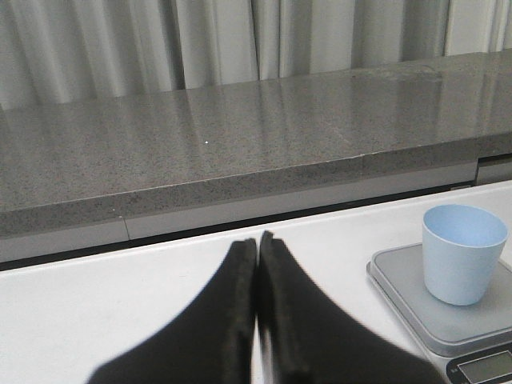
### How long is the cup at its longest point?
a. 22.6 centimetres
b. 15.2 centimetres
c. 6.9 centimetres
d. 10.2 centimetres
d. 10.2 centimetres

